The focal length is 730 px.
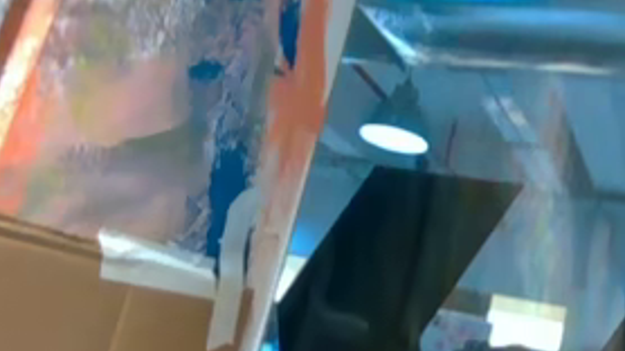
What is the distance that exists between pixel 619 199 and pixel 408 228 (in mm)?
270

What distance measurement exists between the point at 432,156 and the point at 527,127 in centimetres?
13.1

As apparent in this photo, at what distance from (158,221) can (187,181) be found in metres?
0.058

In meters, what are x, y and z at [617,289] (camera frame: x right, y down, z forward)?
(0.354, 0.133, 0.805)

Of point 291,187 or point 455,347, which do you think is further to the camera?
point 291,187

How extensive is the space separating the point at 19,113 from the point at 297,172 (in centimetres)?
42.0

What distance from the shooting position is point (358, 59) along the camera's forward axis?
1.070 meters

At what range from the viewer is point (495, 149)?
36.79 inches

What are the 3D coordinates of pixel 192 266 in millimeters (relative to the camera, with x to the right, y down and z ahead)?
(-129, 101, 839)

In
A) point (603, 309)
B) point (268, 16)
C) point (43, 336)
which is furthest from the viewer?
point (268, 16)

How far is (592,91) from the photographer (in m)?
0.912

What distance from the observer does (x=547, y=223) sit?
0.869 meters

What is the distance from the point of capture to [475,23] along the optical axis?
1.020 meters

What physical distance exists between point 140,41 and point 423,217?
41.0 cm

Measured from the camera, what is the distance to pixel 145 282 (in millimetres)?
780

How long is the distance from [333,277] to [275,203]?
0.123m

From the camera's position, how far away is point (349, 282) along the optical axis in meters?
0.954

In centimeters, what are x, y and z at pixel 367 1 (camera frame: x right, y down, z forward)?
(8.6, -26.2, 110.3)

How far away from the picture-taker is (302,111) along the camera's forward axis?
3.270ft

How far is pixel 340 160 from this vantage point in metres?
1.021

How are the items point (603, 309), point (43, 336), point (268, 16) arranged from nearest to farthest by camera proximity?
point (43, 336), point (603, 309), point (268, 16)

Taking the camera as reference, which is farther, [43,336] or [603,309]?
[603,309]

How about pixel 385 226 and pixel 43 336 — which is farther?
pixel 385 226
